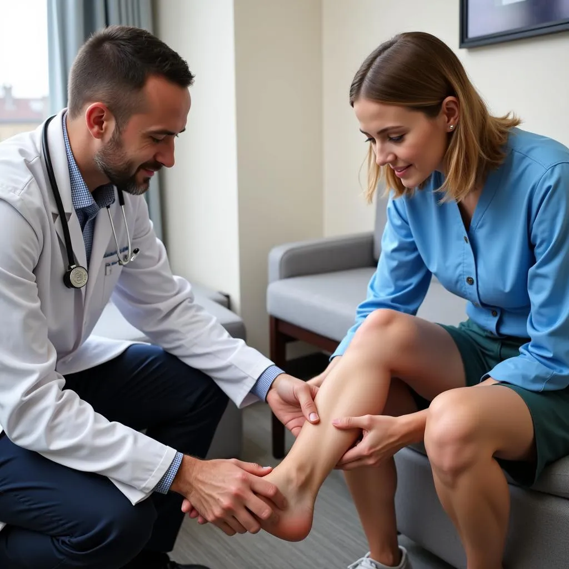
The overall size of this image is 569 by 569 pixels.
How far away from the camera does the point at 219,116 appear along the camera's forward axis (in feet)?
8.77

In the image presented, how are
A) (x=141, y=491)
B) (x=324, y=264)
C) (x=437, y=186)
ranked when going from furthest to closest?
1. (x=324, y=264)
2. (x=437, y=186)
3. (x=141, y=491)

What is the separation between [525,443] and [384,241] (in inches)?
23.7

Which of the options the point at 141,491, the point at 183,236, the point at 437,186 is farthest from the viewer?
the point at 183,236

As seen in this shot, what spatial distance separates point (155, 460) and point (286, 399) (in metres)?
0.37

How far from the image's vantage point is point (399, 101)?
1.29 m

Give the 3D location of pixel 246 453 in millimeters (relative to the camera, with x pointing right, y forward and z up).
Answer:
(-125, 2264, -566)

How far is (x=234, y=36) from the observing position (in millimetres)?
2508

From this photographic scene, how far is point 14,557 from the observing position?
1.24m

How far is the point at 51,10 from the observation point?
2.65 m

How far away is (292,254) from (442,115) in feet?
3.66

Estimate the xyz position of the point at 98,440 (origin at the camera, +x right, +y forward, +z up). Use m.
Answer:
(-0.33, 1.20, -0.28)

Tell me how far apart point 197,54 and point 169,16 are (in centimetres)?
29

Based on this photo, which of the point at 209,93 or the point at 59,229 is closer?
the point at 59,229

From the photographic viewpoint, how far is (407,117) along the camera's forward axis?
1306mm

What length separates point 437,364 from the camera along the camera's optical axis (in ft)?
4.60

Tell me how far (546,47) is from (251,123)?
3.59ft

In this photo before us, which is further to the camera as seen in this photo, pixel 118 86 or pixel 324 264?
pixel 324 264

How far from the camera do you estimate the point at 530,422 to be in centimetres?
120

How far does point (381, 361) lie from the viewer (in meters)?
1.35

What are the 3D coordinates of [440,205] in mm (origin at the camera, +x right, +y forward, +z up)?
(335, 1457, 170)

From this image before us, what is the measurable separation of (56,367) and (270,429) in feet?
3.77
